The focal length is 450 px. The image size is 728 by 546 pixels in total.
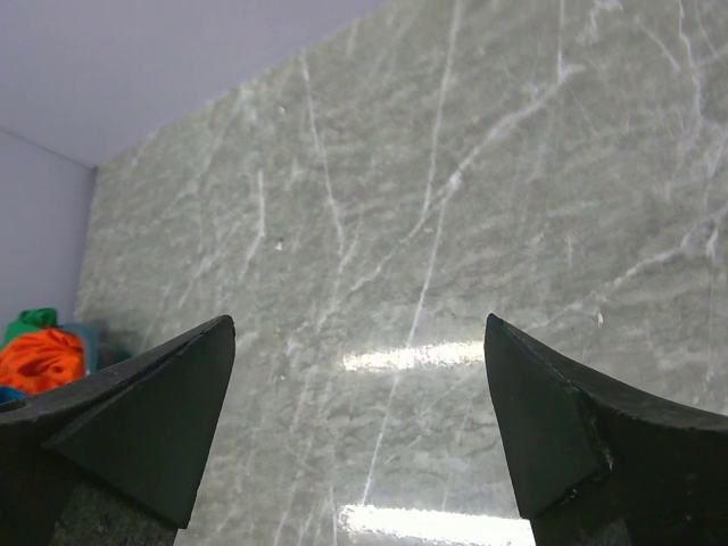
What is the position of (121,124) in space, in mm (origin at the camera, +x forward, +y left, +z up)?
(787, 447, 260)

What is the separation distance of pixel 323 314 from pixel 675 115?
0.368 meters

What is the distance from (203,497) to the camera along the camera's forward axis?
525mm

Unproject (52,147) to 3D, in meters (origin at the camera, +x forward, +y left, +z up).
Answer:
(0.855, 0.619, 0.239)

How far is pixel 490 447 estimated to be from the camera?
1.202ft

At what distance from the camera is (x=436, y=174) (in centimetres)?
45.7

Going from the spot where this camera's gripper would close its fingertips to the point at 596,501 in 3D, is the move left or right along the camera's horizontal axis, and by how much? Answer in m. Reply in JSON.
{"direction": "right", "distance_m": 0.042}

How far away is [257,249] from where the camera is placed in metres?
0.573

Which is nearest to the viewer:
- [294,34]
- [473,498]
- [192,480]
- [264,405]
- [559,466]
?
[559,466]

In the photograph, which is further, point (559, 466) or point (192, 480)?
point (192, 480)

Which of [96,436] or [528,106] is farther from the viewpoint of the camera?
[528,106]

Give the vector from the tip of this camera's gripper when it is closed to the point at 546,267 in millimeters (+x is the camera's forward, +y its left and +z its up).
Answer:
(227, -152, 21)

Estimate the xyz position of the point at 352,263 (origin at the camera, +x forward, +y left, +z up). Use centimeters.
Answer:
(48.7, 2.3, 0.8)

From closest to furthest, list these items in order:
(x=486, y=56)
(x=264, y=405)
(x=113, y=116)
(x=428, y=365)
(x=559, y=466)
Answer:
1. (x=559, y=466)
2. (x=428, y=365)
3. (x=486, y=56)
4. (x=264, y=405)
5. (x=113, y=116)

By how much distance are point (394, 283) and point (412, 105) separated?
7.94 inches

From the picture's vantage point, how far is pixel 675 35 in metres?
0.364

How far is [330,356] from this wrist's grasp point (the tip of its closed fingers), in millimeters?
334

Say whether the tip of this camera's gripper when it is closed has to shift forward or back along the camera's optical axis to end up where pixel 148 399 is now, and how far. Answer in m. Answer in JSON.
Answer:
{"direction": "back", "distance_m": 0.057}

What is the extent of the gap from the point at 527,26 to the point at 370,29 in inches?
8.09

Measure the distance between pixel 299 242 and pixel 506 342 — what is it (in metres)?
0.436

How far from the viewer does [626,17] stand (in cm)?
38.9

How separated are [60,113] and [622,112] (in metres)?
0.851

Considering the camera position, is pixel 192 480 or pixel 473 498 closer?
pixel 192 480

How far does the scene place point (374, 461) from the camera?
1.372ft

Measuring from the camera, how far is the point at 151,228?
72.3 cm

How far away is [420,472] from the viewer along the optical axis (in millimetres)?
392

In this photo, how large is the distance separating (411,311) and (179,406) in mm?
339
